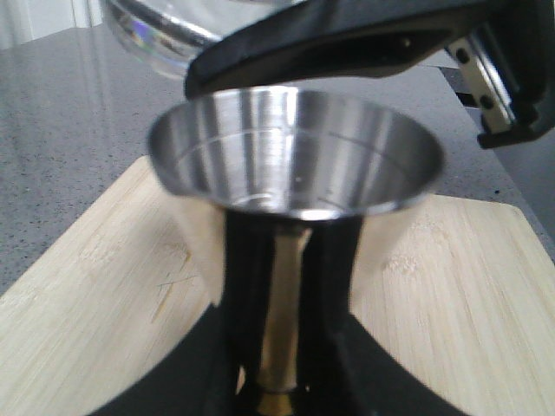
1. how far is the spot at pixel (x=470, y=171) from the spot at pixel (x=519, y=74) in real life
Use cm.
about 29.7 cm
2. At what distance from the camera does the spot at pixel (x=283, y=309) appear, in cm?
about 6.3 cm
3. camera to the spot at pixel (x=131, y=115) distance pls
Use cm.
about 43.5 cm
4. Work out how far the spot at pixel (x=342, y=116) is from the camera's viewpoint. Use cm.
about 8.2 cm
5. Distance of the spot at pixel (x=342, y=116) relative to the spot at pixel (x=283, y=309), in cm?
about 3.9 cm
6. In this picture, how far from the camera is the spot at pixel (x=519, y=74), in cm?
about 11.2 cm
7. The spot at pixel (x=417, y=218) or the spot at pixel (x=470, y=171): which one is nearer the camera?
the spot at pixel (x=417, y=218)
8. What's the distance to the spot at pixel (x=539, y=233) from the camera position, in cm?
about 30.3 cm
